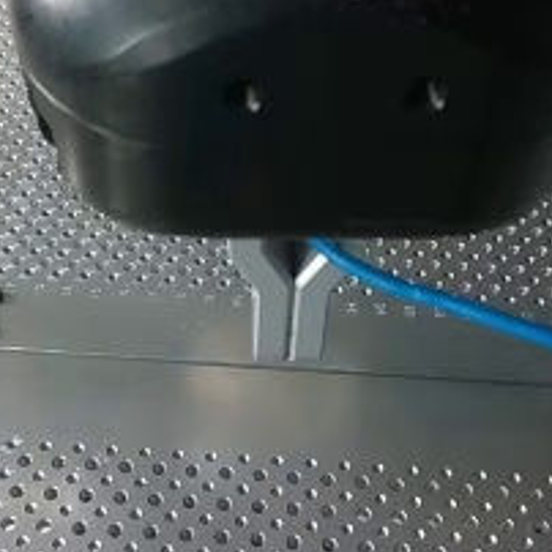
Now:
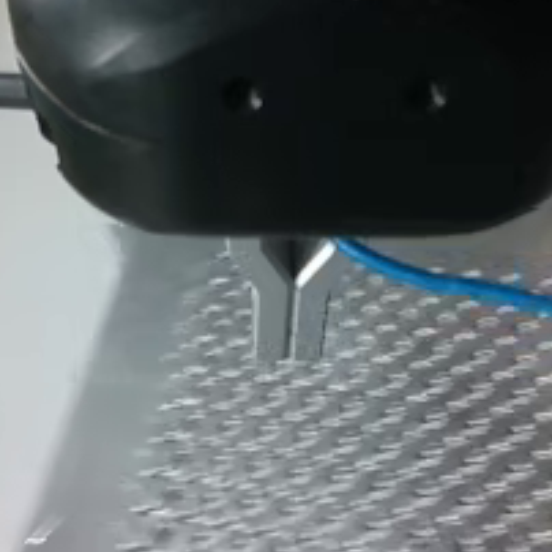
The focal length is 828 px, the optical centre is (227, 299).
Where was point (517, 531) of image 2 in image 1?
out of view
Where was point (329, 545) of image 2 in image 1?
out of view
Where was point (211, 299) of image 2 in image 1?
out of view
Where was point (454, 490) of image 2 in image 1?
out of view
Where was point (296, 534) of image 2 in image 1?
out of view
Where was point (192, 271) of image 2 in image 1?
out of view
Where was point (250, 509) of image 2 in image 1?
out of view
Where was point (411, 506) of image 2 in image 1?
out of view
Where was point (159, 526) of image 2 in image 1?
out of view
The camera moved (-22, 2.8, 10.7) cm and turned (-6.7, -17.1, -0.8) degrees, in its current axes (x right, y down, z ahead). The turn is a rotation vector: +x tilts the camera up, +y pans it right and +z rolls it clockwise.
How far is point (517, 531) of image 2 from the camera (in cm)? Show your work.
In image 1: out of view, so can't triangulate
Depth ≈ 37.2 cm
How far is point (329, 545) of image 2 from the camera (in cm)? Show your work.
In image 1: out of view, so can't triangulate
Depth ≈ 38.5 cm
